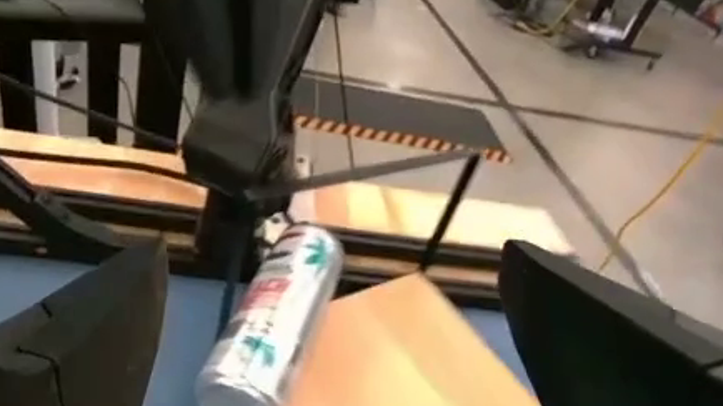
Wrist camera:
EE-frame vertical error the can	down 0.164 metres
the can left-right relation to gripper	left
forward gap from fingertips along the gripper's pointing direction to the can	0.163 metres
